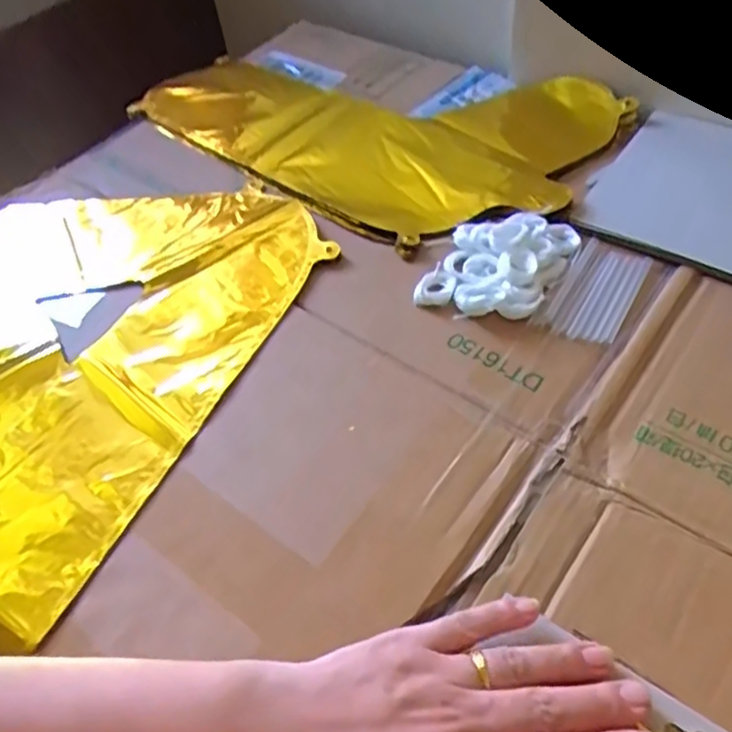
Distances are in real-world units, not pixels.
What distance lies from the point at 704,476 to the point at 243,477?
0.249m

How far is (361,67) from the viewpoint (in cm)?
66.2

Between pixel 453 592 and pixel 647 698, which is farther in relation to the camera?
pixel 453 592

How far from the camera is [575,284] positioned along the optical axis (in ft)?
1.449

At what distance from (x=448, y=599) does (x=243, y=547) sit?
0.357ft

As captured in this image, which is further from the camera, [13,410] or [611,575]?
[13,410]

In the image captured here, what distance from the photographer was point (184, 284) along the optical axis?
473 mm

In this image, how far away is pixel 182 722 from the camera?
0.819ft

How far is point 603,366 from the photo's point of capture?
40.6 centimetres

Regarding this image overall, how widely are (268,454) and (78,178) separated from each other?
1.273 ft

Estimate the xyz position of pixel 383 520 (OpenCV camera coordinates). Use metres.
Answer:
(0.009, 0.082, 0.355)

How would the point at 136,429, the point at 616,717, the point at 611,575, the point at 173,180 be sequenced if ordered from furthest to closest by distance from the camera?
the point at 173,180
the point at 136,429
the point at 611,575
the point at 616,717

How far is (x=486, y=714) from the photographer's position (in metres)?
0.262

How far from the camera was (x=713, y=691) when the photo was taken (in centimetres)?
28.9

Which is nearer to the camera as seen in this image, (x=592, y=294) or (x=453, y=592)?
(x=453, y=592)

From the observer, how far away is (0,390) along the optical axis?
426 millimetres

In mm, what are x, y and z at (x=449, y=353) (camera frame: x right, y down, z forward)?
(53, -8, 419)

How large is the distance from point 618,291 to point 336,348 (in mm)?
190

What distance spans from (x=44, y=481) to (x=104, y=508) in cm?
4.5

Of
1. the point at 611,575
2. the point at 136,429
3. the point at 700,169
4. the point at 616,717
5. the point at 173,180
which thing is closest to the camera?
the point at 616,717

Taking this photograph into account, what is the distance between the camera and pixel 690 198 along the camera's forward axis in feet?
1.833

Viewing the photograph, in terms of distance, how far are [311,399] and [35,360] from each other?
19.2 centimetres

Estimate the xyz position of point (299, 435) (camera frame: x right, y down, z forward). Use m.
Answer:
(-0.039, 0.040, 0.387)
